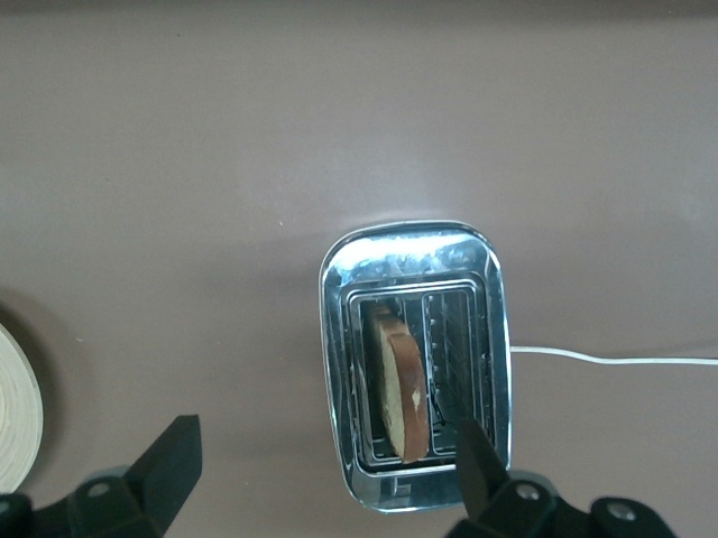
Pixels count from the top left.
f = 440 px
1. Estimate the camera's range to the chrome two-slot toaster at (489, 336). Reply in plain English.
Roughly 14.1 in.
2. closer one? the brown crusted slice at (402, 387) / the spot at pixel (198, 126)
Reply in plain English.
Looks like the brown crusted slice at (402, 387).
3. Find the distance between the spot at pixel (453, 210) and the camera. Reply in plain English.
The camera is 20.8 in from the spot at pixel (453, 210).
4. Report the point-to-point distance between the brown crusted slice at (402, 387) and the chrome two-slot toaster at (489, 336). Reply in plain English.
Estimated: 3.7 in.
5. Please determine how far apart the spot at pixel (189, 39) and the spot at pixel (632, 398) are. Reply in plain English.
Estimated: 27.8 in.
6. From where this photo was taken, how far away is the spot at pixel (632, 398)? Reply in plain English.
Close to 22.0 in.
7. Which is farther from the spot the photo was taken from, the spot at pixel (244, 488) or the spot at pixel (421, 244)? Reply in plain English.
The spot at pixel (244, 488), I'd say.
